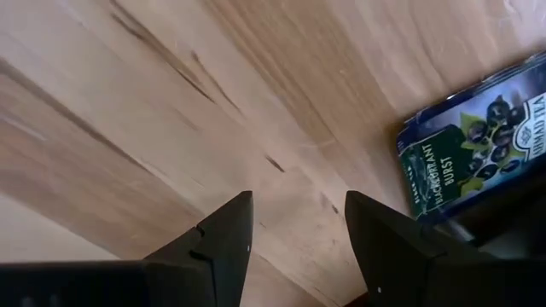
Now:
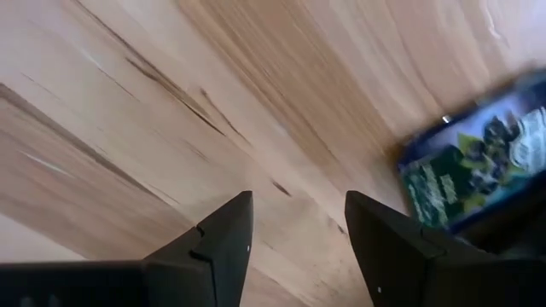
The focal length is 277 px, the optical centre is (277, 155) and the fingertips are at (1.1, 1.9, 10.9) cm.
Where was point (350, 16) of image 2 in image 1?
out of view
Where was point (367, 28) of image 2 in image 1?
out of view
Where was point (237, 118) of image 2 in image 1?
[231, 87]
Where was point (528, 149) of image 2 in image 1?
[531, 133]
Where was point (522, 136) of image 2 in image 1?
[526, 119]
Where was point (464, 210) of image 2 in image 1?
[461, 193]
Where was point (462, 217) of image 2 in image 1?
[459, 200]
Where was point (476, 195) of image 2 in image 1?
[474, 179]
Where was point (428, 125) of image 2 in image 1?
[431, 103]
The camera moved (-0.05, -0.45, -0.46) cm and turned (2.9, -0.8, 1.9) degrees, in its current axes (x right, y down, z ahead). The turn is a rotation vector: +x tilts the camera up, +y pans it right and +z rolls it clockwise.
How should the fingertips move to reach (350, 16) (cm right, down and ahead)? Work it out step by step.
Same point in image 1: out of view, so can't triangulate
Depth by eye: about 9.1 cm
Right of the camera = (x - centre x) * depth / focal length = (350 - 277) * 9.1 / 277 = 2.4 cm
Down from the camera = (y - centre y) * depth / focal length = (16 - 155) * 9.1 / 277 = -4.6 cm
Offset = (right, down, depth) - fingertips = (2.4, -4.6, 9.1) - (1.1, 1.9, 10.9) = (1.3, -6.5, -1.8) cm
If I closed now, would that point be between the fingertips? no
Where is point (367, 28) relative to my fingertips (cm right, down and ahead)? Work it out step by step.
Same point in image 1: out of view, so can't triangulate
Depth by eye: about 9.3 cm
Right of the camera = (x - centre x) * depth / focal length = (367 - 277) * 9.3 / 277 = 3.0 cm
Down from the camera = (y - centre y) * depth / focal length = (28 - 155) * 9.3 / 277 = -4.3 cm
Offset = (right, down, depth) - fingertips = (3.0, -4.3, 9.3) - (1.1, 1.9, 10.9) = (1.9, -6.2, -1.6) cm
If I closed now, would that point be between the fingertips? no
